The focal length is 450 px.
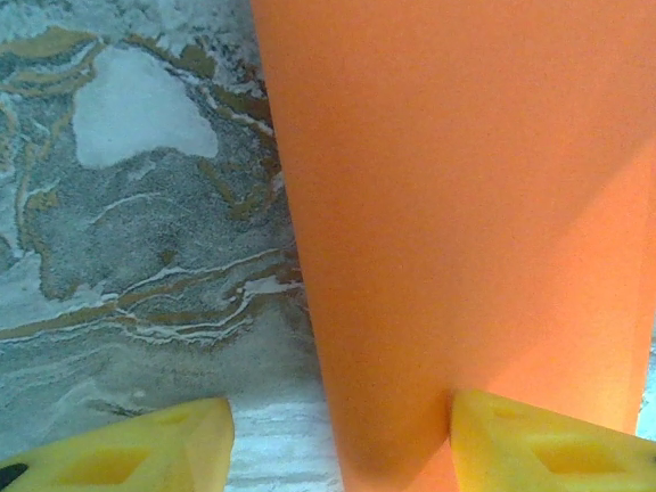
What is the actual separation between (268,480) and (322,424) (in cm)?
1.8

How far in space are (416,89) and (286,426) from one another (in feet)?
0.24

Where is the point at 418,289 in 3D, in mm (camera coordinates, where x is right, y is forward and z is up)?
(18, 90, -9)

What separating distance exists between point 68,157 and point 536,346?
10.5cm

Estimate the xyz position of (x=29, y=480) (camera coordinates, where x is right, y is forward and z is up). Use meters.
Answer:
(-0.041, 0.060, -0.032)

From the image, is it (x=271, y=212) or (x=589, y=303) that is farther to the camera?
(x=589, y=303)

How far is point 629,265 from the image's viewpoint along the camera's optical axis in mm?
109

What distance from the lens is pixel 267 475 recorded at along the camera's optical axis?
0.10m

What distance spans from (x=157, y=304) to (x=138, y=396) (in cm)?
2.0

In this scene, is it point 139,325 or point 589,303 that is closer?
point 139,325

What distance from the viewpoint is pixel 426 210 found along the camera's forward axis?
8.5 centimetres

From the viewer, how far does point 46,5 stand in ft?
0.20

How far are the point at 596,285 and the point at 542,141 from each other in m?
0.04

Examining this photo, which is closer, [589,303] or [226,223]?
[226,223]

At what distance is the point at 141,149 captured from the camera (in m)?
0.07

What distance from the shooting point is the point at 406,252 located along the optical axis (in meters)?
0.09

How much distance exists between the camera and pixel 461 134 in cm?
8.3

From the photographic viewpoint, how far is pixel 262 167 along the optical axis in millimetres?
78

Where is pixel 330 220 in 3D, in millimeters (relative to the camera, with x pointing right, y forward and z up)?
(1, 80, 5)

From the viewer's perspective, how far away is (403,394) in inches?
3.81

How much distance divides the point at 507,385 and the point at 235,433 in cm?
6.5
